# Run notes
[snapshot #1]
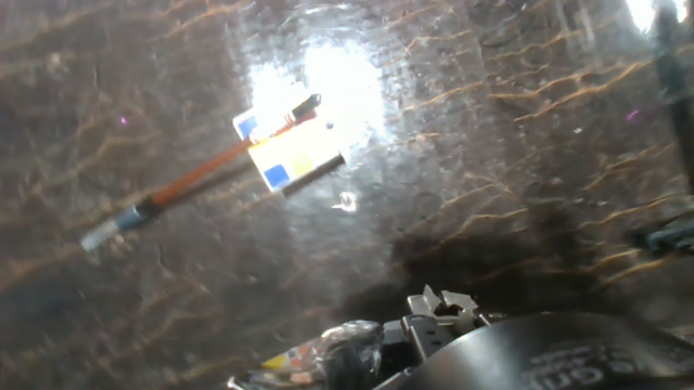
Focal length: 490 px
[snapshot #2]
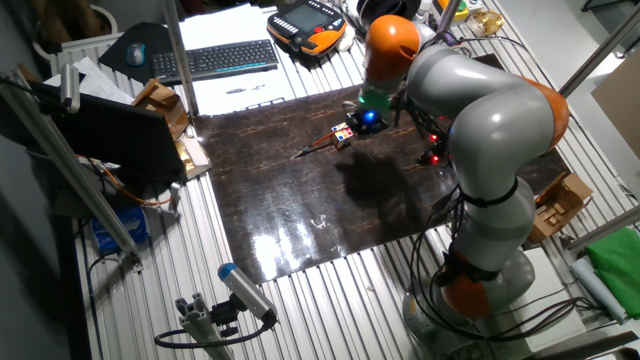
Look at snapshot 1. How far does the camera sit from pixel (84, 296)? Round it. 40 cm
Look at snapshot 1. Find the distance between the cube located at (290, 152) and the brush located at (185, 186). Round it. 11 cm
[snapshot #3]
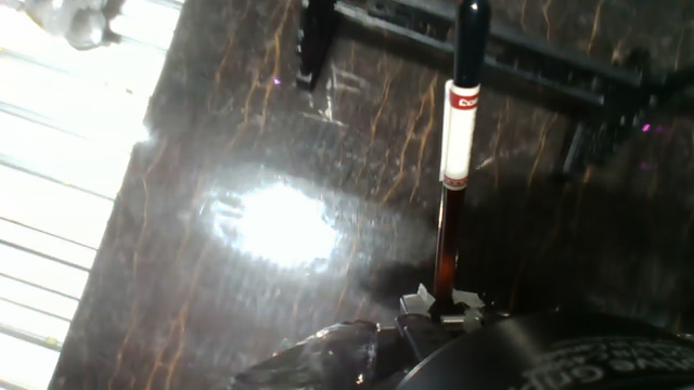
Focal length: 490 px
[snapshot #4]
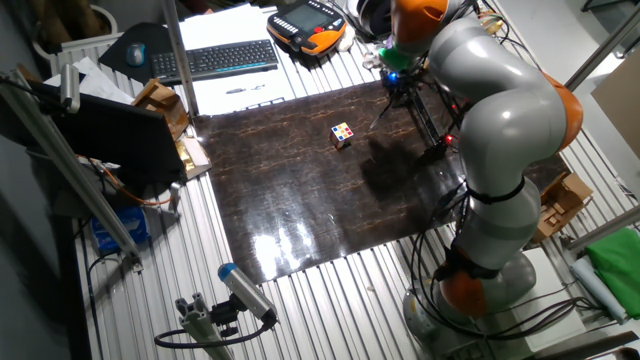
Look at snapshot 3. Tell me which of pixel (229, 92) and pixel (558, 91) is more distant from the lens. pixel (229, 92)
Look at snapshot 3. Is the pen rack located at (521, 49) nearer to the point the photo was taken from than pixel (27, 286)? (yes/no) yes
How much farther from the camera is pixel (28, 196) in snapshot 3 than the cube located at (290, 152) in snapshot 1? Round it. 10 cm
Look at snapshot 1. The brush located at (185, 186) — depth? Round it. 40 cm
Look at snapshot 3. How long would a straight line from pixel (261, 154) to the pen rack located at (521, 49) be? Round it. 23 cm
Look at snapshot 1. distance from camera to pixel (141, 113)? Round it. 39 cm
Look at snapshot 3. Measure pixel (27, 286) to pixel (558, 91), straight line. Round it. 47 cm
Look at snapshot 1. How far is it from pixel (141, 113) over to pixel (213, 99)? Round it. 6 cm
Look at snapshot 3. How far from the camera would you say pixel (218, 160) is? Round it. 44 cm
